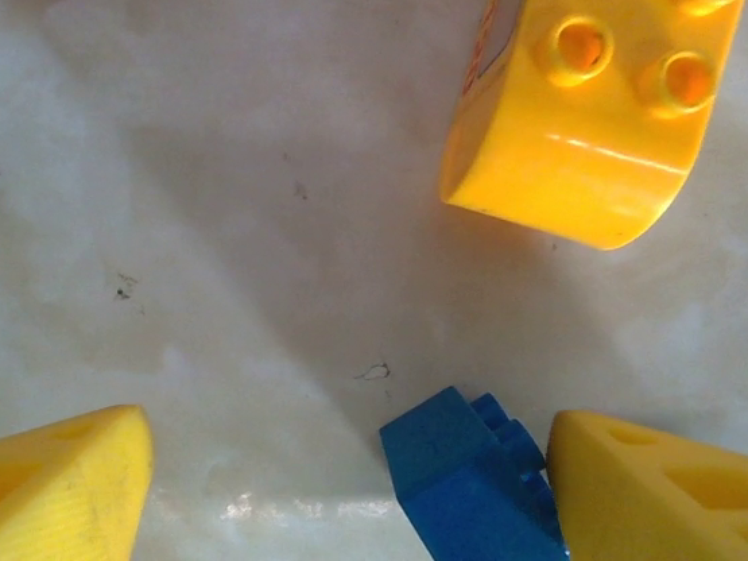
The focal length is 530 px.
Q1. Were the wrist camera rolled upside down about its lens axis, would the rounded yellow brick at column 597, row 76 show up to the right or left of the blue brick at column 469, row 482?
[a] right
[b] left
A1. [b]

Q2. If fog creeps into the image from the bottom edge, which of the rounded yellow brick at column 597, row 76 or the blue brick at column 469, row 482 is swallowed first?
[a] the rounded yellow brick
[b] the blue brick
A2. [b]

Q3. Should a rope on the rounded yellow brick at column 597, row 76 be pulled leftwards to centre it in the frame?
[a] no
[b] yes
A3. [b]

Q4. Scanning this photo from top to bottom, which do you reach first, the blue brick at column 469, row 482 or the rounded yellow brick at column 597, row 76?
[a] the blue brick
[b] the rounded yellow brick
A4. [b]

